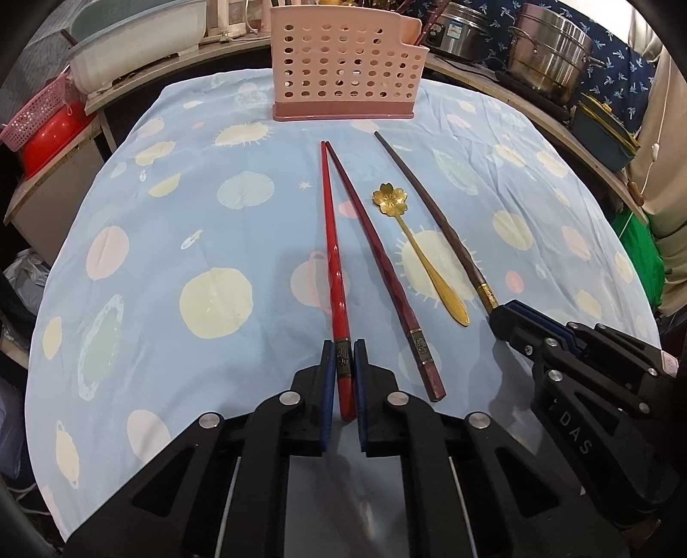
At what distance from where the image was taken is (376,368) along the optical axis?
0.10m

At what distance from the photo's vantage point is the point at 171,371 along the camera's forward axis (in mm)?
112

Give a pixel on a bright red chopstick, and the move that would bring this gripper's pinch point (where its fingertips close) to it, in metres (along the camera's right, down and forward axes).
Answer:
(333, 262), offset (-0.006, -0.045, 0.029)

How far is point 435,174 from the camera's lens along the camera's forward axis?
22.7 centimetres

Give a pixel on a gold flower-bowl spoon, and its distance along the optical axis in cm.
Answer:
(423, 258), 17.1 cm

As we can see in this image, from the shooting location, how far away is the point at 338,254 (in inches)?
6.49

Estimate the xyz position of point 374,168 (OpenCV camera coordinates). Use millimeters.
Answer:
(27, -98, 220)

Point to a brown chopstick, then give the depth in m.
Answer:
(434, 210), 0.195 m

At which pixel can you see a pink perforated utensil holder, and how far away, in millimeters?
(346, 73), 230 millimeters

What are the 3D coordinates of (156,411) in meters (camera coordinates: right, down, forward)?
(-0.097, 0.068, 0.098)

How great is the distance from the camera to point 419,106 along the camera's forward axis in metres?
0.32

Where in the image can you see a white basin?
[138,43]

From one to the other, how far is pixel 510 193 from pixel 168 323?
0.32m

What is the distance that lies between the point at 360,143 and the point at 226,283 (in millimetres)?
191

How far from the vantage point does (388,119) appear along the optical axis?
28.3 cm

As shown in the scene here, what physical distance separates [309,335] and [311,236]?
6.9 centimetres

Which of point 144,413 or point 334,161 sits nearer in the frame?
point 144,413

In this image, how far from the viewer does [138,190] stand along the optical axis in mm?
183

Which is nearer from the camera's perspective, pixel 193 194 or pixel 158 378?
pixel 158 378

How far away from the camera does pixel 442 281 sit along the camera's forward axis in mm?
161

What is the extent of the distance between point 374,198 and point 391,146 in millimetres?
98

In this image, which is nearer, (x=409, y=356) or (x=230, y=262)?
(x=409, y=356)

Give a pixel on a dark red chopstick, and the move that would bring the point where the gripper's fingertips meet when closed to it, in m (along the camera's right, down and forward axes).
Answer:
[382, 266], offset (0.024, -0.042, 0.030)
